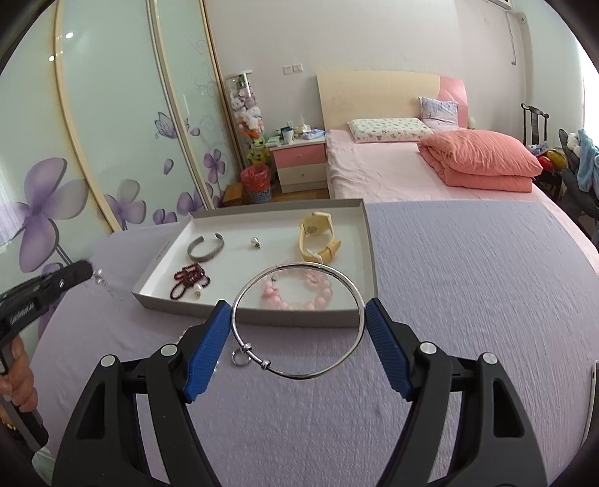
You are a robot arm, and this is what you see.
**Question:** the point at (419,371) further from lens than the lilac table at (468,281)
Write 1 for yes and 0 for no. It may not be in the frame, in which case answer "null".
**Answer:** 0

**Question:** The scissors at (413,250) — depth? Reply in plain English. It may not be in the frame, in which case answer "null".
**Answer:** null

